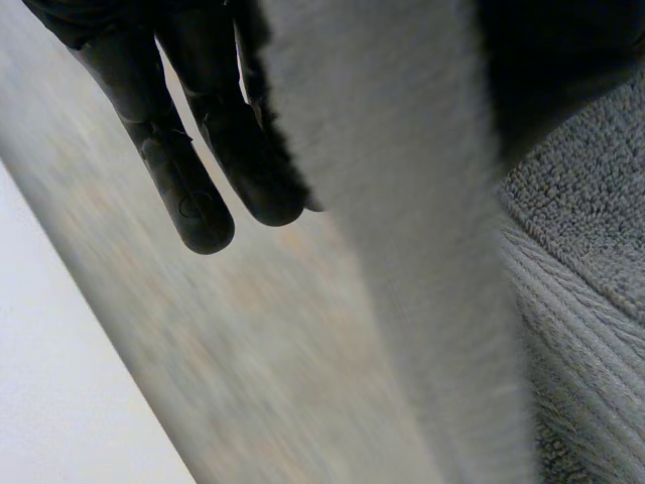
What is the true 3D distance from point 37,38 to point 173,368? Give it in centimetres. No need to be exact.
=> approximately 50 centimetres
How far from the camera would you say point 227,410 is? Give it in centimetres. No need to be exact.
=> approximately 49 centimetres
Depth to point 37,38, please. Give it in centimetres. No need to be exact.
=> approximately 55 centimetres
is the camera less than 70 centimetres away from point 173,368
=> yes
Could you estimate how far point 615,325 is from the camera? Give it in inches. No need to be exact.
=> approximately 20 inches
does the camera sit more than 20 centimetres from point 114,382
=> yes
